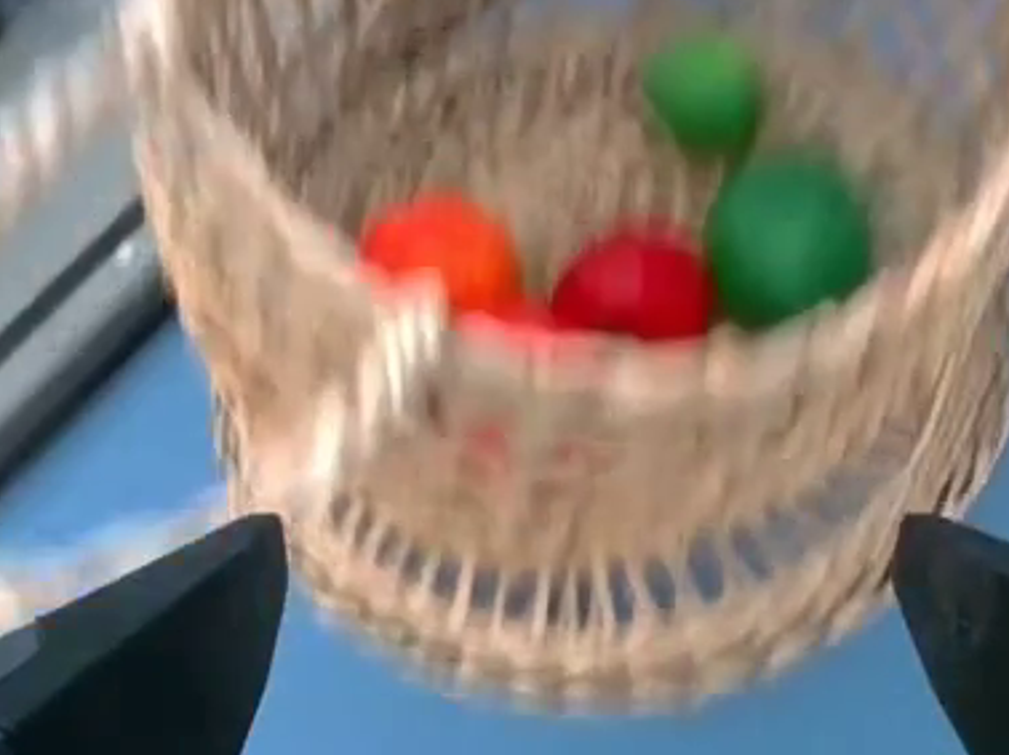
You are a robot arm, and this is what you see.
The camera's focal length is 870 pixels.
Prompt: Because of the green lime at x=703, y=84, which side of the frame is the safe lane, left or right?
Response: left

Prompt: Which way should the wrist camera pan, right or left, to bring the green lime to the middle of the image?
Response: right

